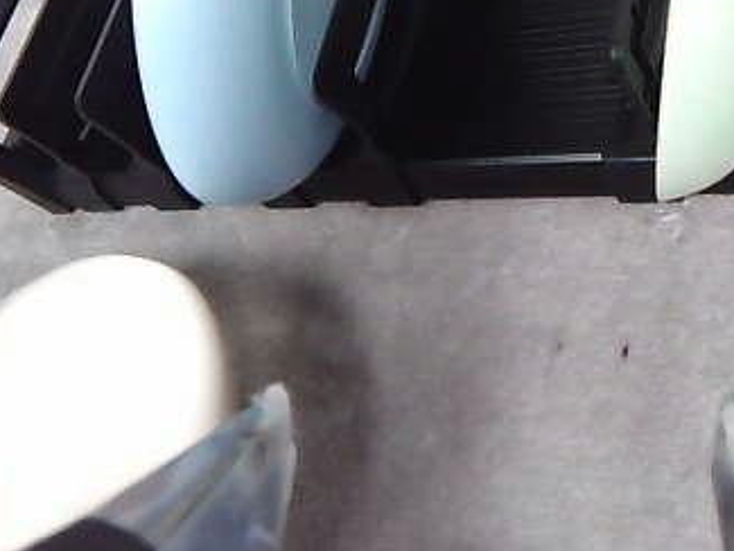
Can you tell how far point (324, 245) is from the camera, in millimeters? Roughly 423 millimeters from the viewpoint.
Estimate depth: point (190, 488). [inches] 4.1 inches or so.
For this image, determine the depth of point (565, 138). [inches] Estimated at 14.4 inches.
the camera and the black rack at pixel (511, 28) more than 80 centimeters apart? no
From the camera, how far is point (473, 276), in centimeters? Depth: 37.3 centimeters.
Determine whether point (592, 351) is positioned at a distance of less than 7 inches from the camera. no
